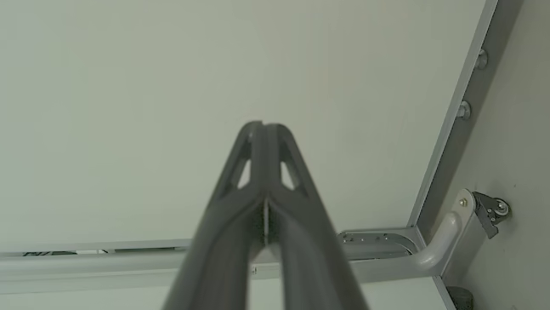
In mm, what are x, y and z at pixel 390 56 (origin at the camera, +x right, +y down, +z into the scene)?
(188, -159, 673)

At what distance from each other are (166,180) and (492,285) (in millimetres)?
626

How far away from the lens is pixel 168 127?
2.338 ft

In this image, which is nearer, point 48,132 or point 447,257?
point 48,132

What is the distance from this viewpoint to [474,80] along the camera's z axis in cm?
80.5

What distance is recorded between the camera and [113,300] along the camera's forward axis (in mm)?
753

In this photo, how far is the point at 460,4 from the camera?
625 mm

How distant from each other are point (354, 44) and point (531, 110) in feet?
0.970

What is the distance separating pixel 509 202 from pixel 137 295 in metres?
0.665

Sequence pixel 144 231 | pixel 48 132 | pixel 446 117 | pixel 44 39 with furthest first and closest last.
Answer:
pixel 144 231
pixel 446 117
pixel 48 132
pixel 44 39

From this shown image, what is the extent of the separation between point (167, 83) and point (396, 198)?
0.528 metres

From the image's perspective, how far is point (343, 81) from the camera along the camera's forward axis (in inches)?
27.33

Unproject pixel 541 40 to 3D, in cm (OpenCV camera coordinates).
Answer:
(40.4, -17.4, 63.2)

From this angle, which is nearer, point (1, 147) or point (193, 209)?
point (1, 147)

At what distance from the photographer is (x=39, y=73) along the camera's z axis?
0.613m

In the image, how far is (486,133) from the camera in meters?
0.785

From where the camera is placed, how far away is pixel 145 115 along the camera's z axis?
0.690m

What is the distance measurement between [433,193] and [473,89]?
0.282 meters

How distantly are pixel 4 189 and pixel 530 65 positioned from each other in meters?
0.926

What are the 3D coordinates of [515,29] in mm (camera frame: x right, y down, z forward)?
(397, -207, 683)

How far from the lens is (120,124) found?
69.4 cm

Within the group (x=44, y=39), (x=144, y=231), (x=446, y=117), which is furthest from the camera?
(x=144, y=231)

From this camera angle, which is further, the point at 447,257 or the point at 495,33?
the point at 447,257
